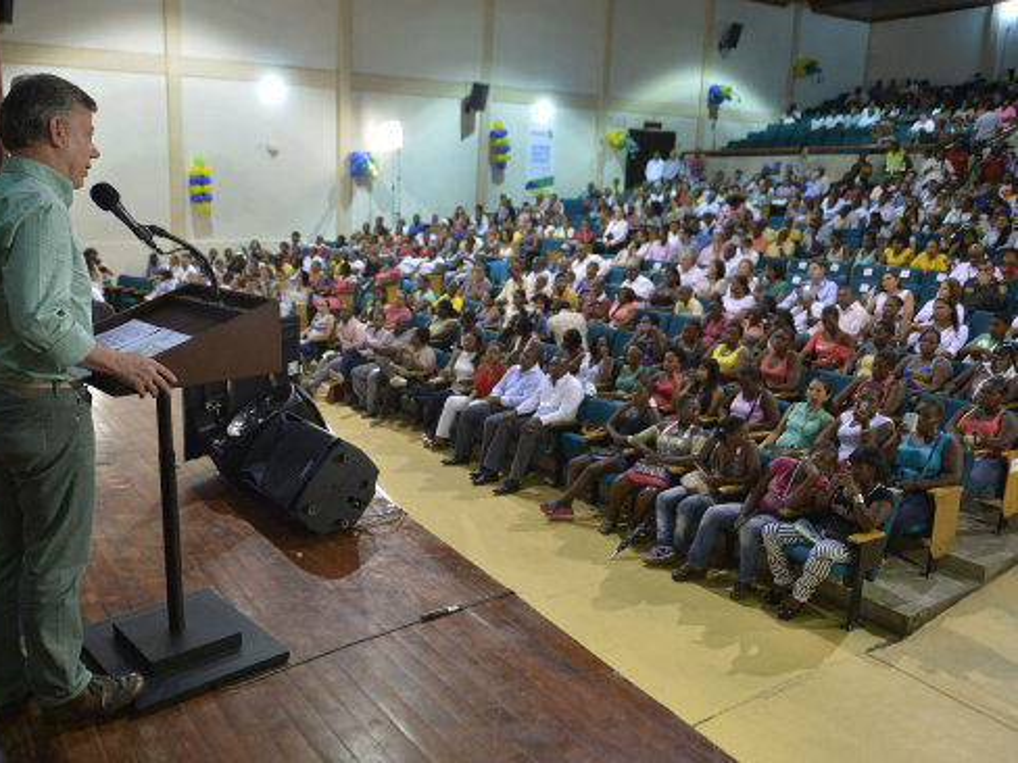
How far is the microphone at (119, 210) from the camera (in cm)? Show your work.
Opposite edges: (89, 190), (163, 252)
Physical span across the view ≈ 23.7 cm
Span in the image = √((163 − 89)² + (252 − 190)²) = 97 px
Focal length ≈ 810 px
Distance = focal length × physical span / span in the image = 810 × 23.7 / 97 = 197.9 cm
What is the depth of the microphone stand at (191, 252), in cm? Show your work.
Opposite edges: (147, 225), (220, 294)
Physical span across the view ≈ 26.0 cm
Span in the image = √((220 − 147)² + (294 − 225)²) = 100 px
Distance = focal length × physical span / span in the image = 810 × 26.0 / 100 = 210.6 cm
